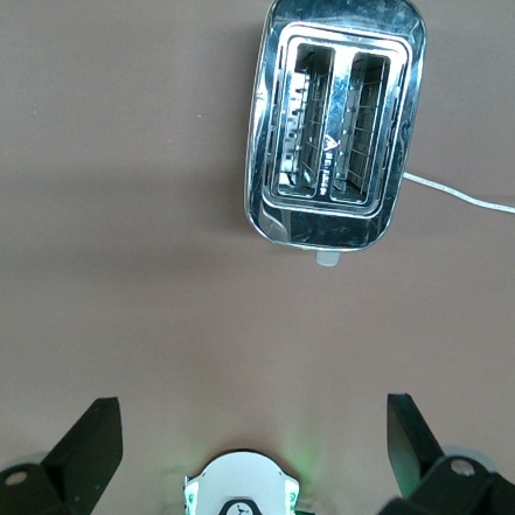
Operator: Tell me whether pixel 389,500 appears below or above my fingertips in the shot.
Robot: below
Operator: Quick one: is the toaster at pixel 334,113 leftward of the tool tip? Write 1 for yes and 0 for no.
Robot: 0
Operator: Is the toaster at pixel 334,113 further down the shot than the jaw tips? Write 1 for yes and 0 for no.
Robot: 0
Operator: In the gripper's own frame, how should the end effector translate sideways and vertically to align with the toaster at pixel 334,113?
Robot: 6 centimeters right, 15 centimeters up
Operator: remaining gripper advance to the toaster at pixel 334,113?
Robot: around 27 centimeters
